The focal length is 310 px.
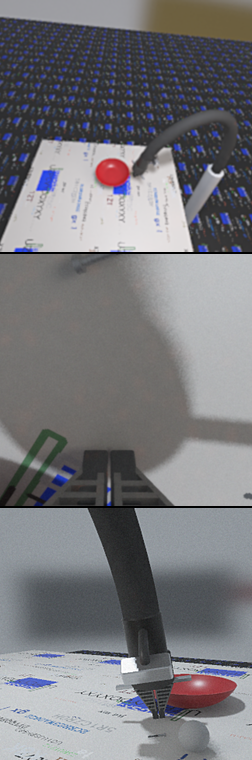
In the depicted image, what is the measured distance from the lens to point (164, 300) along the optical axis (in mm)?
93

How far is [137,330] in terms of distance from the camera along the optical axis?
99mm

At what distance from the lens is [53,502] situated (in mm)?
95

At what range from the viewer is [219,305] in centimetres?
9.2

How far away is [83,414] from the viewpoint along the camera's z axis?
119 mm

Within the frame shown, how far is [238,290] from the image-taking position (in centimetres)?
9.0

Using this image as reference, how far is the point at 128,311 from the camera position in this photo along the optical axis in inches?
3.78

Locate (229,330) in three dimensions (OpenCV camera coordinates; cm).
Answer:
(3.1, -1.5, 9.6)

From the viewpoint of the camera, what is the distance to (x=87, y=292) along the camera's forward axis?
9.4 centimetres

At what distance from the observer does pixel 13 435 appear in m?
0.130
